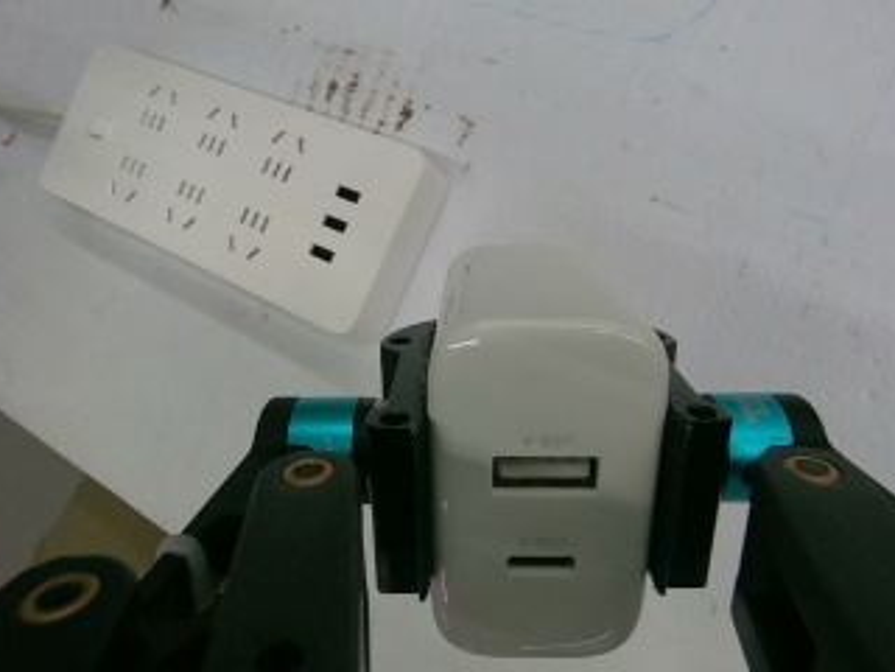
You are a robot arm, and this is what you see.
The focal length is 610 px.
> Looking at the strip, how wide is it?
approximately 89 mm
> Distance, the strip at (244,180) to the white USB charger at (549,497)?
approximately 248 mm
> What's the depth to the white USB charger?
approximately 83 mm
